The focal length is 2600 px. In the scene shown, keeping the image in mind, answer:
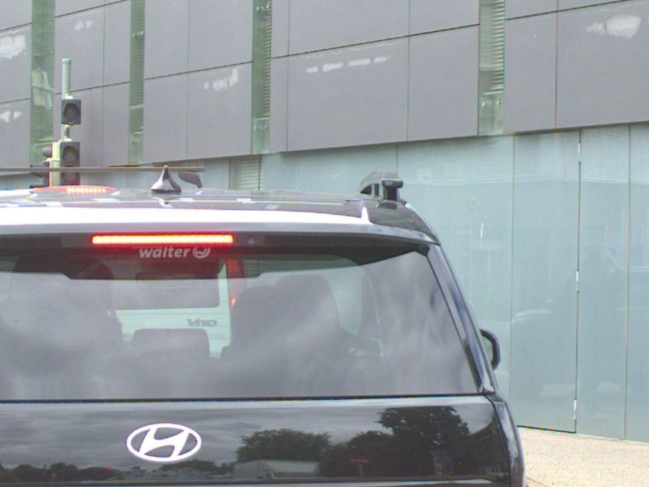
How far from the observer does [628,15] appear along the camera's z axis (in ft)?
75.4

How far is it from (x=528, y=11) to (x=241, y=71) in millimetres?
7159

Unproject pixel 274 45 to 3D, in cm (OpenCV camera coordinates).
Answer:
(-58, -228, 3033)

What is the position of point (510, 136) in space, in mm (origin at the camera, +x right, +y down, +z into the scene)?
(1801, -1020, 25113)

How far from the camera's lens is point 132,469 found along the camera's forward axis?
220 inches

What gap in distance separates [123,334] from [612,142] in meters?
16.2

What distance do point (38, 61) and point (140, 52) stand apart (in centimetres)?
425

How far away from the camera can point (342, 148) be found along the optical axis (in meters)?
28.4

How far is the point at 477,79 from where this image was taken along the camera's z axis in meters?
25.5

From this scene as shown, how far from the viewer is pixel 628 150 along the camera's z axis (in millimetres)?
23141

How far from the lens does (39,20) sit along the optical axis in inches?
1502

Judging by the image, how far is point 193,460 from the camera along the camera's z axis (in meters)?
5.92

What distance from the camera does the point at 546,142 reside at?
2451 cm

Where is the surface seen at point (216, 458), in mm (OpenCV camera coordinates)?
(-232, 460, 5599)

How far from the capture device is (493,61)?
25193 mm
